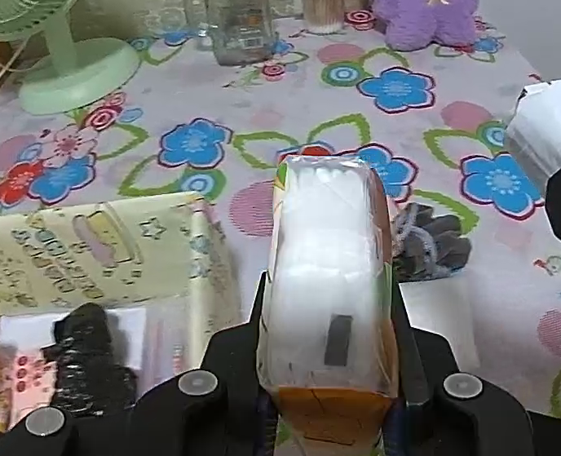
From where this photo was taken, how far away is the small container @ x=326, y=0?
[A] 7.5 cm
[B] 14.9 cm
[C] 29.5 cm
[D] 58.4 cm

[D] 58.4 cm

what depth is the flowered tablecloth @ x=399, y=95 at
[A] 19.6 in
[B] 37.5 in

[A] 19.6 in

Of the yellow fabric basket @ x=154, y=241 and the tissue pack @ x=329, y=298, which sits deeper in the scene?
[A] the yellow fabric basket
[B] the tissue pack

[A] the yellow fabric basket

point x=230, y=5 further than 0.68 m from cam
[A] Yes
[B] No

[B] No

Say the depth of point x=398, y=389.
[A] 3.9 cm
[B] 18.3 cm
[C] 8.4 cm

[C] 8.4 cm

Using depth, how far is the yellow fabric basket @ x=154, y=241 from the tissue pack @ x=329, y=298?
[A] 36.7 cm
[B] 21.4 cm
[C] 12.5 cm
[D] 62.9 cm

[B] 21.4 cm

